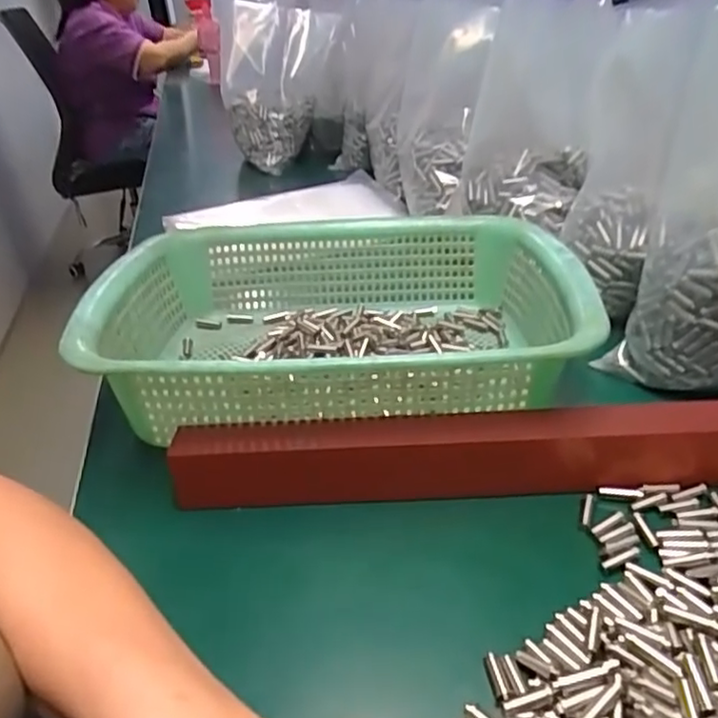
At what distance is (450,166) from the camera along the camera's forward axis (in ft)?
2.100

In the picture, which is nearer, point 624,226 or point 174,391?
point 174,391

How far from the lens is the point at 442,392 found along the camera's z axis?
0.341 meters

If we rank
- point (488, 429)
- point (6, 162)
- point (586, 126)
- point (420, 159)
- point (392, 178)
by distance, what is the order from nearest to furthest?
1. point (488, 429)
2. point (586, 126)
3. point (420, 159)
4. point (392, 178)
5. point (6, 162)

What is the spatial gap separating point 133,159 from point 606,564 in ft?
6.771

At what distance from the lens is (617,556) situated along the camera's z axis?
300mm

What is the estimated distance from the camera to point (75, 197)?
81.15 inches

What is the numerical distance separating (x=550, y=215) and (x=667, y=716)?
39.8 centimetres

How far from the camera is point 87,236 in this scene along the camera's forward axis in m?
2.277

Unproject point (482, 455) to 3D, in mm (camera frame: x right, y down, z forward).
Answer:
(63, 50, 333)

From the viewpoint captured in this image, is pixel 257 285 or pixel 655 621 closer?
pixel 655 621

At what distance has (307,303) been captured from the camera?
515 millimetres

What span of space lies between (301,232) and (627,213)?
237mm

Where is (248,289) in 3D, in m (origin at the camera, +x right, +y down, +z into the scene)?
(-0.088, -0.056, 0.515)

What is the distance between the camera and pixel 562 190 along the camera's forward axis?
0.542 m

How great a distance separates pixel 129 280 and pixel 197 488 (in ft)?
0.534

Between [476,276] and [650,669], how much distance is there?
0.320m

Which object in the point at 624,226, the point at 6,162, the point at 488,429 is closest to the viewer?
the point at 488,429

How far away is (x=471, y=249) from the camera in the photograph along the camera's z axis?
49.7 cm

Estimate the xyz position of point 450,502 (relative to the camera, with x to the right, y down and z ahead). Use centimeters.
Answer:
(4.9, 7.6, 34.3)

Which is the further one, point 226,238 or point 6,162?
point 6,162

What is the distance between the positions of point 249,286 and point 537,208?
0.244 metres

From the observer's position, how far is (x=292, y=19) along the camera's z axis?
2.734 feet
